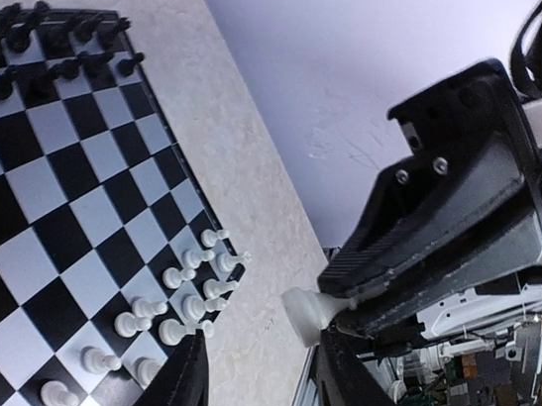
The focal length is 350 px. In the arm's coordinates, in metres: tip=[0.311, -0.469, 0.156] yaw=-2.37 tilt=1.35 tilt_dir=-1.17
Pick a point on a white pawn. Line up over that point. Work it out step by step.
White pawn: pixel (55, 396)
Spot straight below the gripper: (54, 356)
Error right in the picture ≈ 0.000 m
Error up in the picture ≈ -0.023 m
Picture right, in the arm's axes = (cos(yaw), sin(yaw)) = (cos(-2.37), sin(-2.37)) = (-0.717, -0.697)
Picture up, in the arm's axes = (-sin(yaw), cos(yaw)) = (0.697, -0.717)
Move = error right * picture right + error up * picture up = 0.000 * (-0.717, -0.697) + (-0.023) * (0.697, -0.717) = (-0.016, 0.016) m
Goal = tip + move = (0.311, -0.469) + (-0.016, 0.016) = (0.295, -0.453) m
Distance to move = sqrt((-0.016)^2 + 0.016^2) = 0.023 m
Lined up to begin with (within 0.02 m)? 0.023 >= 0.02, so no
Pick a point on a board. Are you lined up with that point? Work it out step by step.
Board: pixel (71, 198)
Spot straight below the gripper: (54, 356)
Error right in the picture ≈ -0.015 m (measured in the arm's xy plane; from this camera angle, the point appears right of the landing spot)
Error up in the picture ≈ 0.092 m
Picture right, in the arm's axes = (cos(yaw), sin(yaw)) = (cos(-2.37), sin(-2.37)) = (-0.717, -0.697)
Picture up, in the arm's axes = (-sin(yaw), cos(yaw)) = (0.697, -0.717)
Move = error right * picture right + error up * picture up = -0.015 * (-0.717, -0.697) + 0.092 * (0.697, -0.717) = (0.075, -0.056) m
Goal = tip + move = (0.311, -0.469) + (0.075, -0.056) = (0.386, -0.525) m
Distance to move = sqrt(0.075^2 + (-0.056)^2) = 0.094 m
Lined up (within 0.02 m)? 0.094 >= 0.02, so no
